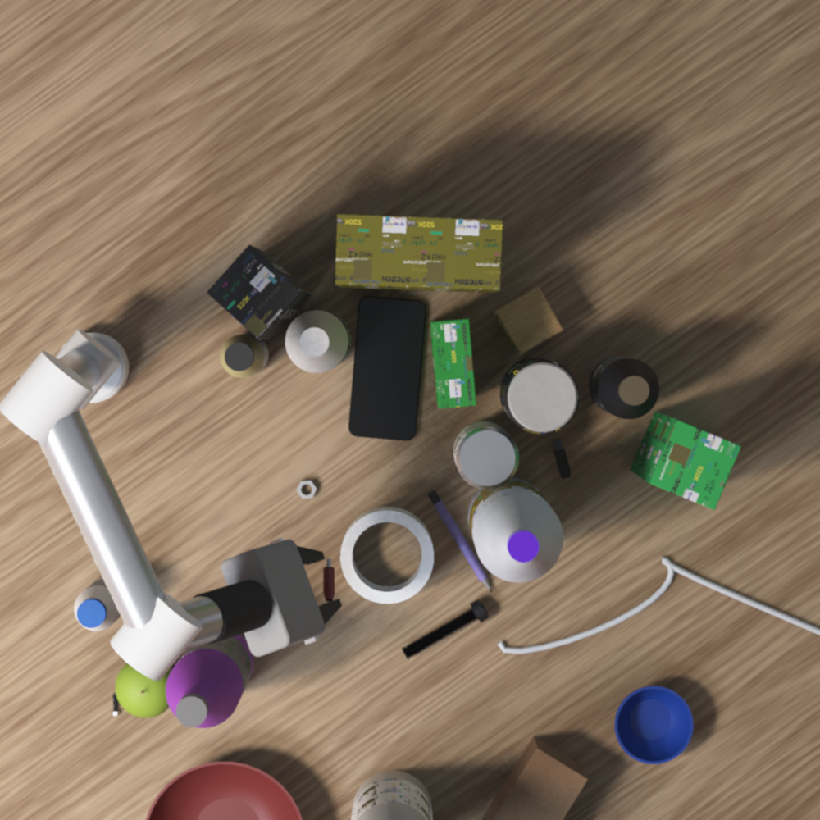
What is the depth value of the cube at column 528, row 321? Tell me briefly.

Estimated at 7.5 feet.

For this image, determine the depth of the pen at column 459, row 539. Tell me briefly.

7.6 feet, roughly.

Along the viewing direction, how far away is the box at column 258, row 293? Tell me briefly.

Somewhere near 6.9 feet.

